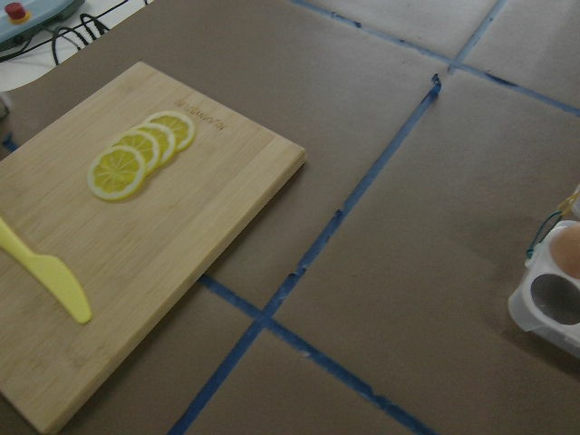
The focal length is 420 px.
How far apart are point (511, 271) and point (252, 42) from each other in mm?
391

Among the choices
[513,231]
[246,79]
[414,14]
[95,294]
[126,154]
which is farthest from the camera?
[414,14]

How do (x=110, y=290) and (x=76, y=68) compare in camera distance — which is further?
(x=76, y=68)

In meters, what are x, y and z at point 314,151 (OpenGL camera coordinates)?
(0.025, 0.071, -0.441)

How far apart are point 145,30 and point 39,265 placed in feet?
1.09

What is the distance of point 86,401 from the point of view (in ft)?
1.13

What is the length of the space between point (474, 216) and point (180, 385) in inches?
12.08

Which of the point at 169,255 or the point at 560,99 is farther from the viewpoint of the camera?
the point at 560,99

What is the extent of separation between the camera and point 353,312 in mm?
369

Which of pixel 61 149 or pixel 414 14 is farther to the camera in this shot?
pixel 414 14

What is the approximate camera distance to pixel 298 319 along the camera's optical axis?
367 millimetres

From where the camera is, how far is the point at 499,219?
40.2 centimetres

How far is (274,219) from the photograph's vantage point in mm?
409

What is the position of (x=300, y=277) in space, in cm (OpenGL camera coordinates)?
(0.9, -5.3, -38.3)

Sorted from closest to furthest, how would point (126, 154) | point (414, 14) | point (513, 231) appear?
point (513, 231)
point (126, 154)
point (414, 14)

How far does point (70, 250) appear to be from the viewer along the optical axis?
0.39 meters

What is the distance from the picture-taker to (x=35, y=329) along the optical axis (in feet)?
1.19

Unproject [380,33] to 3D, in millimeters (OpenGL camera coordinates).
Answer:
(111, 232, -522)

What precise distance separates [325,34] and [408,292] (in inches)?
13.23

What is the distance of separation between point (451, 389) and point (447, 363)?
20 millimetres

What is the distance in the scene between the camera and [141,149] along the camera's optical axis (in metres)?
0.44

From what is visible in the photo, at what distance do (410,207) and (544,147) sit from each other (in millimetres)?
161

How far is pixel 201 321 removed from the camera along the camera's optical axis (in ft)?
1.21
